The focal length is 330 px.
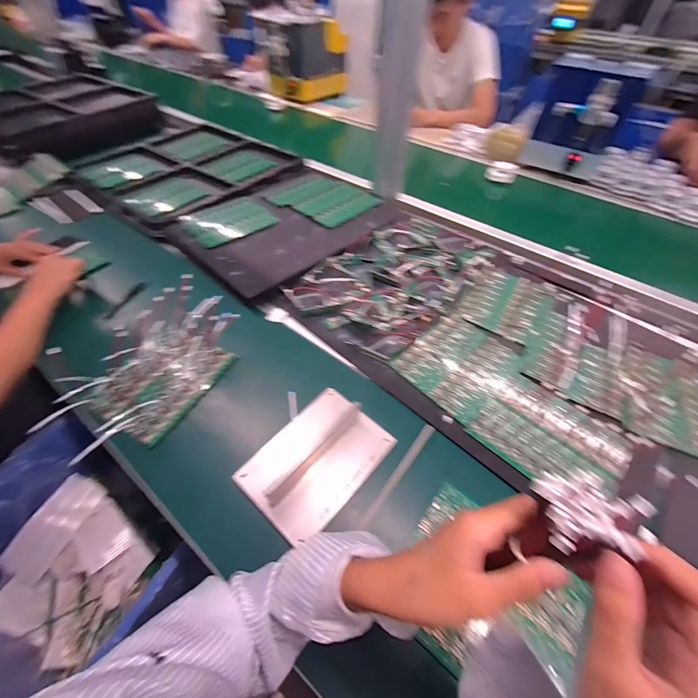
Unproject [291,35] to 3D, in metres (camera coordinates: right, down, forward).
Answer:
(-0.226, -1.229, 1.277)

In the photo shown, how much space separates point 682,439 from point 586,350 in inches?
7.32

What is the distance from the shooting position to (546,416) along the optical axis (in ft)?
1.741

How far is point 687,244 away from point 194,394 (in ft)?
4.560

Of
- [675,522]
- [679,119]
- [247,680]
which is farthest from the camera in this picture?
[679,119]

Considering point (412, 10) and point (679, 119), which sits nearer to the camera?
point (412, 10)

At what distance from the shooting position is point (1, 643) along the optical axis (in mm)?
580

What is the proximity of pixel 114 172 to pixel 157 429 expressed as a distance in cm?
86.2

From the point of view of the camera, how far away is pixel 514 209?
1.112 m

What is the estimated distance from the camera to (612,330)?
1.973ft

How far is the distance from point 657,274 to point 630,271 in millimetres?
70

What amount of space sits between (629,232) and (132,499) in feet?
5.210

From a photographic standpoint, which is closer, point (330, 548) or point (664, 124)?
point (330, 548)

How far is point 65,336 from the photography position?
64.6cm

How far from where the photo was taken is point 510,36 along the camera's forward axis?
1.947m

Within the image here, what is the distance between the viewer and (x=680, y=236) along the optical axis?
38.06 inches

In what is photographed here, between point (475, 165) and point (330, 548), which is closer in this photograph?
point (330, 548)

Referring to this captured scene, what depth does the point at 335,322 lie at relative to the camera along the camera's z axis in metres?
0.649

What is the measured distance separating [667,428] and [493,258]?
447mm

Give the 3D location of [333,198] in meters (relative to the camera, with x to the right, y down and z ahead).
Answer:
(-0.041, -0.395, 0.857)

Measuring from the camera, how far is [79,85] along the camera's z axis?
1.137m

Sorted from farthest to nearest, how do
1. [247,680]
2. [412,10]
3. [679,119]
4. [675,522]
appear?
[679,119], [675,522], [412,10], [247,680]

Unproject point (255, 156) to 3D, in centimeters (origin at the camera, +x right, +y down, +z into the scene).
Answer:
(-30.2, -62.4, 105.2)
